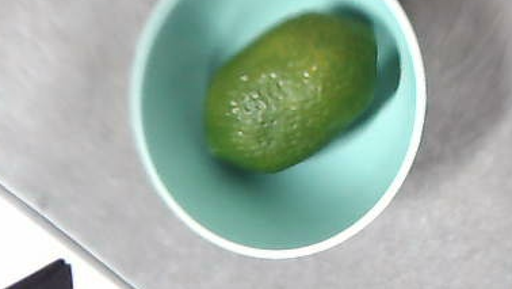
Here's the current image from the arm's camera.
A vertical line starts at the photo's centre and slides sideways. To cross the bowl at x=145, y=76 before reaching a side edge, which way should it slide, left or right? Left.
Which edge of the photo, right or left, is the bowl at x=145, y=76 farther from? Right.
